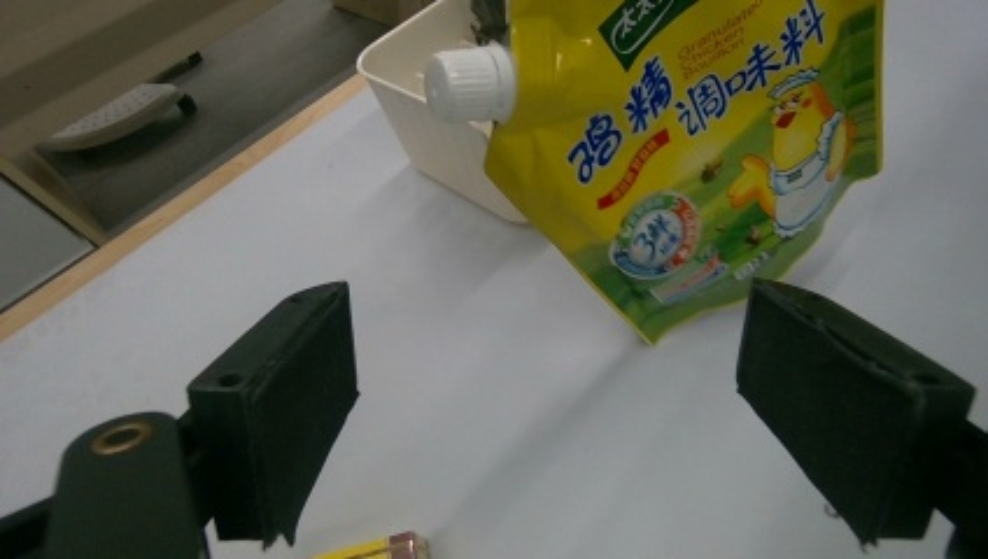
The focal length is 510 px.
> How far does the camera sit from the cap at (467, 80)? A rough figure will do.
5 inches.
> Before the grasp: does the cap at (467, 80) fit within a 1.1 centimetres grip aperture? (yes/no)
No.
